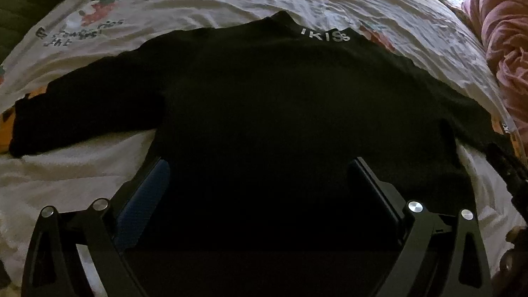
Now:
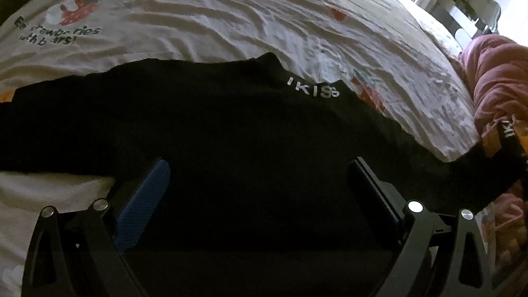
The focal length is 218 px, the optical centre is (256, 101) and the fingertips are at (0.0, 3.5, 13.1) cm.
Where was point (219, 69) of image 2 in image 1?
[240, 29]
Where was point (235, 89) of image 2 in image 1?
[256, 42]
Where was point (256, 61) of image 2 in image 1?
[270, 18]
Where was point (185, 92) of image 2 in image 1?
[214, 49]
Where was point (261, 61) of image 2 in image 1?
[275, 18]
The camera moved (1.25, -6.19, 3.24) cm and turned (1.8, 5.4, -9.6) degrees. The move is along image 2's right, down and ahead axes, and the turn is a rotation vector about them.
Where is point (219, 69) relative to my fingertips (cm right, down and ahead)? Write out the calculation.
Same point in image 1: (240, 29)
Lens distortion: too large to triangulate
Estimated depth ≈ 29.3 cm
Right of the camera = (x - centre x) * depth / focal length = (219 - 256) * 29.3 / 218 = -5.0 cm
Down from the camera = (y - centre y) * depth / focal length = (69 - 101) * 29.3 / 218 = -4.3 cm
From the fingertips = (right, down, depth) - fingertips = (-5.0, -4.3, 29.3) - (0.0, 3.5, 13.1) = (-5.0, -7.8, 16.2) cm
Between the fingers? no
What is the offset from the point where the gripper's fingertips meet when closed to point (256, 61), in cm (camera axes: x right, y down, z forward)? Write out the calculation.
Same point in image 1: (270, 18)
Lens distortion: too large to triangulate
Estimated depth ≈ 30.4 cm
Right of the camera = (x - centre x) * depth / focal length = (256 - 256) * 30.4 / 218 = 0.0 cm
Down from the camera = (y - centre y) * depth / focal length = (61 - 101) * 30.4 / 218 = -5.6 cm
From the fingertips = (right, down, depth) - fingertips = (0.0, -5.6, 30.4) - (0.0, 3.5, 13.1) = (0.0, -9.1, 17.3) cm
Between the fingers? no
